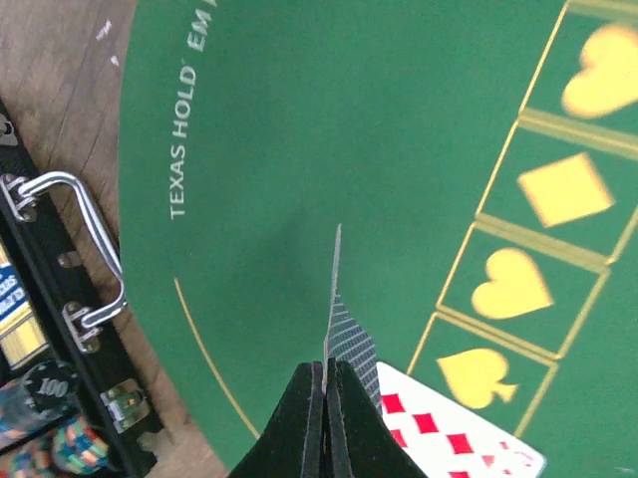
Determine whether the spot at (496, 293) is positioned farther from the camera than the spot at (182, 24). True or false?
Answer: false
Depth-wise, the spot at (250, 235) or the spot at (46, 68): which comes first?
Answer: spot at (250, 235)
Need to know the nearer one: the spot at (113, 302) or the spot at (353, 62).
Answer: spot at (353, 62)
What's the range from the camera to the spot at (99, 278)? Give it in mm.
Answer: 270
